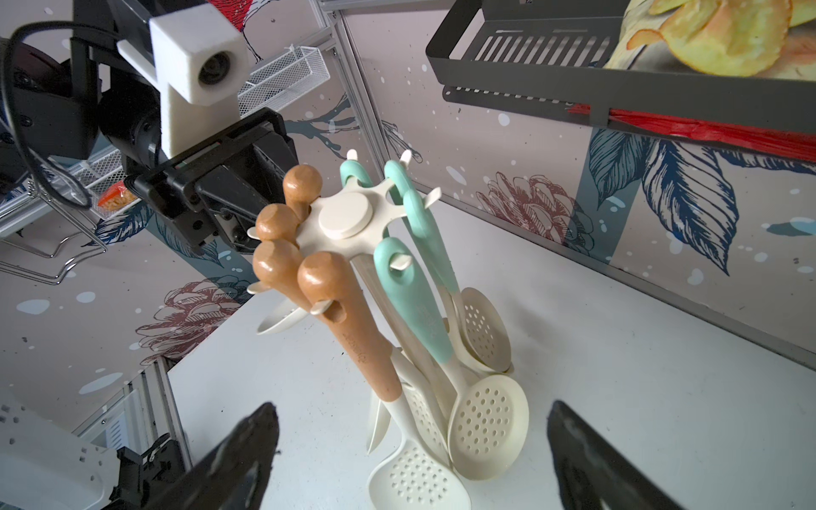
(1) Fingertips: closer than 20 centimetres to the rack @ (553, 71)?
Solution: no
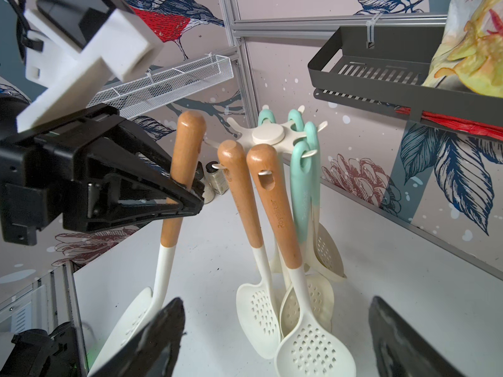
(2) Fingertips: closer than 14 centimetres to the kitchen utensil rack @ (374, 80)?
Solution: no
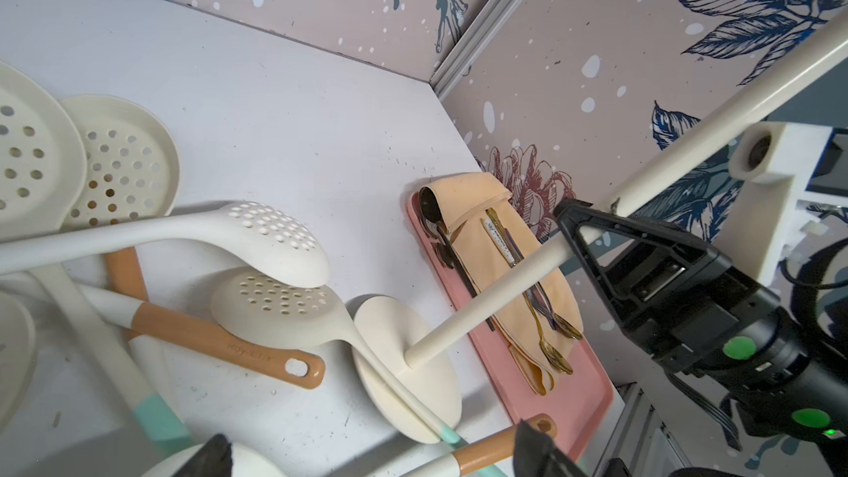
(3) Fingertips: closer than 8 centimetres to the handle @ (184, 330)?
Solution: no
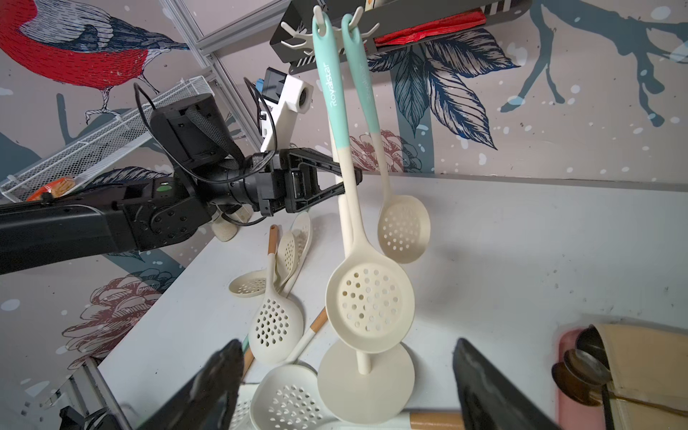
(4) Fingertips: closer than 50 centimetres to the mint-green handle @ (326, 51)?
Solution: yes
